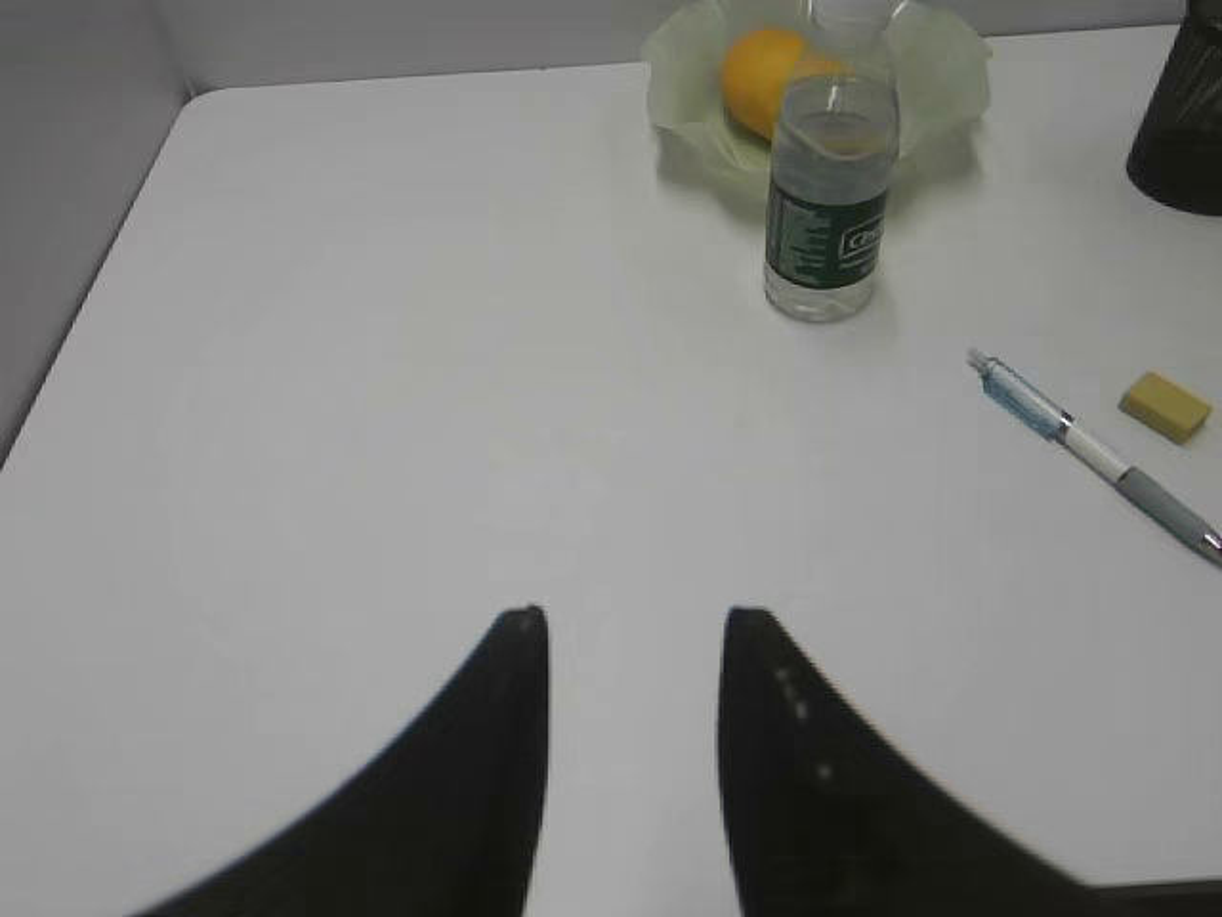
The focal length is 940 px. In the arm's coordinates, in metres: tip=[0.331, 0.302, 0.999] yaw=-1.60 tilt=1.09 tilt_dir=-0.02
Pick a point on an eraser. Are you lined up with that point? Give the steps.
Eraser: pixel (1165, 404)
Spot straight below the gripper: below the picture
Error right in the picture ~ 0.248 m
Error up in the picture ~ 0.242 m
Picture right, in the arm's axes = (cos(yaw), sin(yaw)) = (cos(-1.60), sin(-1.60)) = (-0.029, -1.000)
Picture up, in the arm's axes = (-sin(yaw), cos(yaw)) = (1.000, -0.029)
Move = error right * picture right + error up * picture up = 0.248 * (-0.029, -1.000) + 0.242 * (1.000, -0.029) = (0.235, -0.255) m
Goal = tip + move = (0.331, 0.302) + (0.235, -0.255) = (0.566, 0.047) m
Distance to move = sqrt(0.235**2 + (-0.255)**2) = 0.347 m
Lined up (within 0.02 m)? 0.347 >= 0.02, so no
